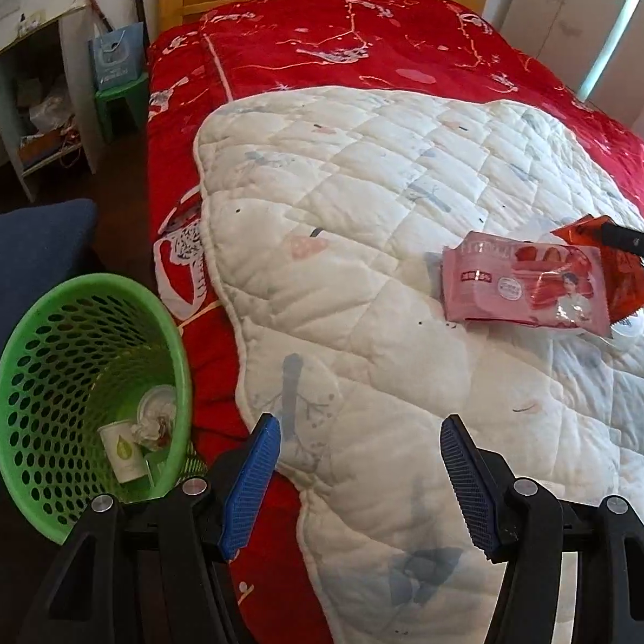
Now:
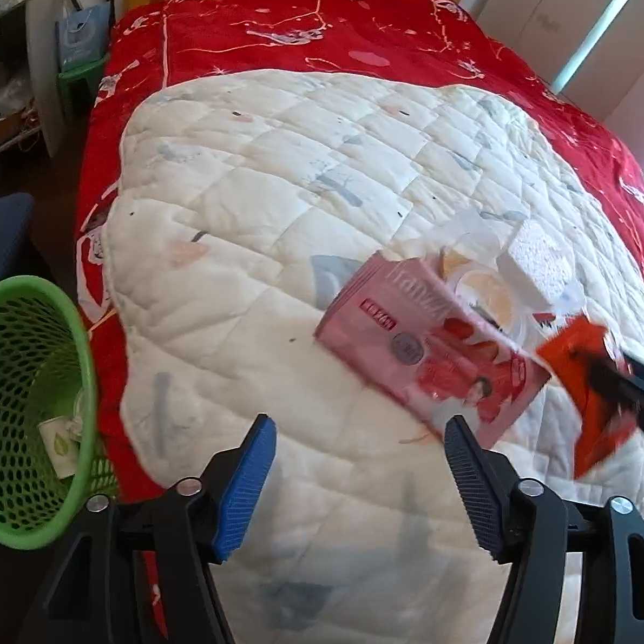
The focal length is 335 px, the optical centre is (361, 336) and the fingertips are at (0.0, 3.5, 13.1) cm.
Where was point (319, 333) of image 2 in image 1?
[443, 315]
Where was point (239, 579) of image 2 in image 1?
[367, 553]
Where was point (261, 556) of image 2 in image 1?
[393, 526]
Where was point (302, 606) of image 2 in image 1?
[429, 575]
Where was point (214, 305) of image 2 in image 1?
[343, 292]
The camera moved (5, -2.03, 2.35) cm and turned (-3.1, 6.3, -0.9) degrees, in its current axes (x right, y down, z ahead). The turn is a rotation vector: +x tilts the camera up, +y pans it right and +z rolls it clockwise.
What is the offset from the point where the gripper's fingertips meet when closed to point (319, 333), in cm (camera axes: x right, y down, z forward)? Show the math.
In image 1: (443, 315)
Lens distortion: small
With the camera's turn undone = (443, 315) rotated by (3.1, -6.3, 0.9) degrees = (406, 298)
Disparity in x = 406 - 319 = 87 px
Pixels from centre = 406 - 361 = 45 px
Depth = (focal length × move right - pixels from centre × move ahead) / disparity = (335 × 5 - 45 × 2.35) / 87 = (1675 - 105.75) / 87 = 1569.25 / 87 = 18.0 cm
Right of the camera = (x - centre x) × depth / focal length = (319 - 361) × 18.0 / 335 = -2.3 cm
Down from the camera = (y - centre y) × depth / focal length = (333 - 336) × 18.0 / 335 = -0.2 cm
Offset = (right, down, depth) - fingertips = (-2.3, -0.2, 18.0) - (0.0, 3.5, 13.1) = (-2.3, -3.7, 4.9) cm
Between the fingers? no
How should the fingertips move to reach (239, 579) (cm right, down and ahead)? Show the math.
In image 1: (367, 553)
Lens distortion: too large to triangulate
Estimated depth ≈ 13.4 cm
Right of the camera ≈ -6.5 cm
Down from the camera ≈ 12.9 cm
Offset = (right, down, depth) - fingertips = (-6.5, 12.9, 13.4) - (0.0, 3.5, 13.1) = (-6.5, 9.4, 0.3) cm
Between the fingers? no
